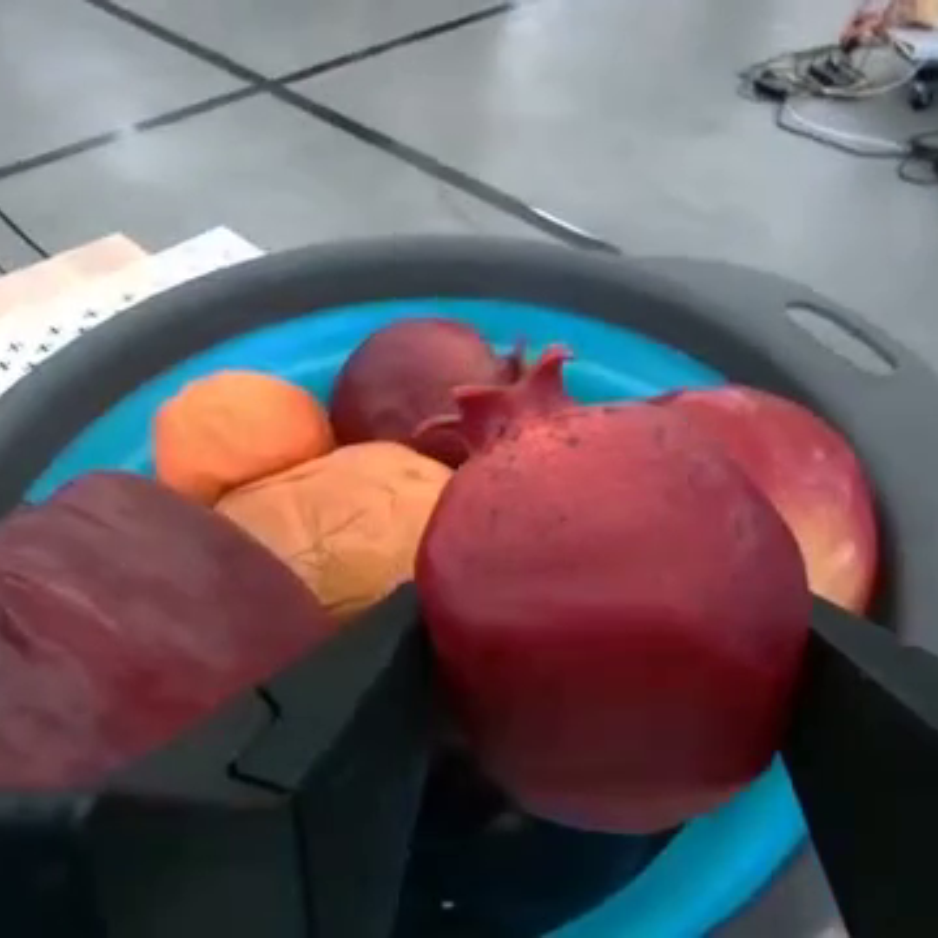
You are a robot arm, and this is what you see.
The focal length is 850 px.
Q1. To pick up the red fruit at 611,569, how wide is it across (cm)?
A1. I'd put it at 4.2 cm.

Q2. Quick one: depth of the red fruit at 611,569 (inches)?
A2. It's roughly 3.3 in from the lens.

